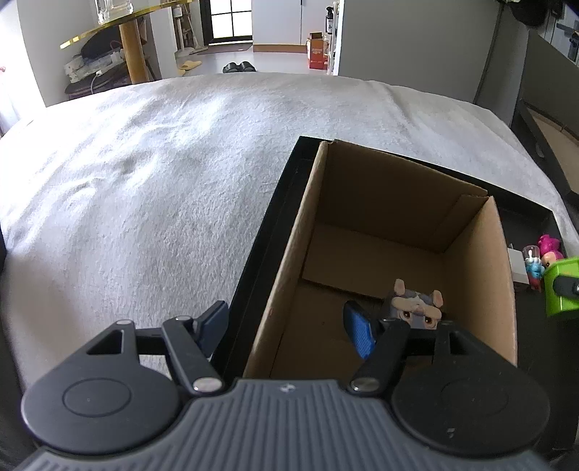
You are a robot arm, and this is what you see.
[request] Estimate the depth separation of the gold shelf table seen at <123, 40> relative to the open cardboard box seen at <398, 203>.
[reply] 425 millimeters
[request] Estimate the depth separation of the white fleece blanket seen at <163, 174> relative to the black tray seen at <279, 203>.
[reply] 62 millimeters
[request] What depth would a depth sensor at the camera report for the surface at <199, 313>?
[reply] 207 millimeters
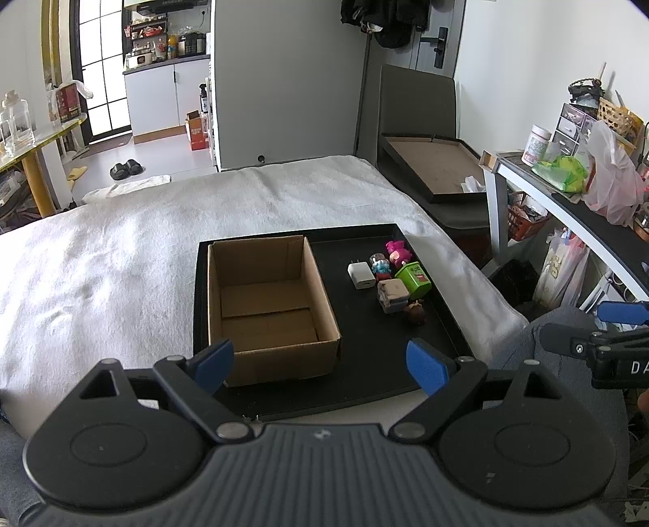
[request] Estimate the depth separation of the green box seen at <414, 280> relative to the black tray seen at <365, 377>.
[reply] 88 millimeters
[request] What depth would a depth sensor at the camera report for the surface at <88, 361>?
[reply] 348 millimeters
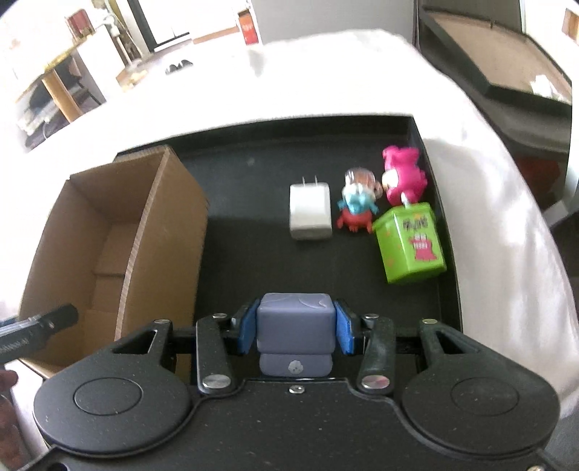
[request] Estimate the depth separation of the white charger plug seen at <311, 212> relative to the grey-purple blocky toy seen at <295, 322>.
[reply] 111 millimeters
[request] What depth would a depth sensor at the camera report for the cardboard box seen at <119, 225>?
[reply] 263 millimeters
